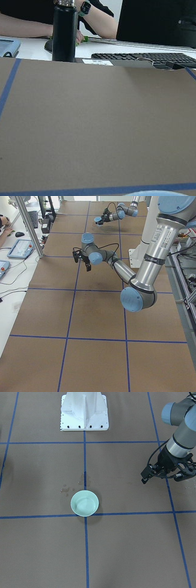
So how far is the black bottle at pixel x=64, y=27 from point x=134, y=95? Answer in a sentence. A straight line from the black bottle at pixel x=64, y=27 to point x=134, y=95 would be 41.5 centimetres long.
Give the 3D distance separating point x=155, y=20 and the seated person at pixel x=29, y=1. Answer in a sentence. The actual distance between point x=155, y=20 and the seated person at pixel x=29, y=1 is close to 59.1 centimetres.
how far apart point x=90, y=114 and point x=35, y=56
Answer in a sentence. Point x=90, y=114 and point x=35, y=56 sit about 58.1 centimetres from each other.
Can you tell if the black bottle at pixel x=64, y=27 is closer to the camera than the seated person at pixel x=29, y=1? yes
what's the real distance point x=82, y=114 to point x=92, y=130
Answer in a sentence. The distance from point x=82, y=114 to point x=92, y=130 is 4.6 centimetres.
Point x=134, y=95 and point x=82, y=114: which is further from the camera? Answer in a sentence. Depth comparison of point x=134, y=95 and point x=82, y=114: the farther is point x=134, y=95.
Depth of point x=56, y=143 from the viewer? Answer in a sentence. The distance from the camera to point x=56, y=143 is 35.9 centimetres.
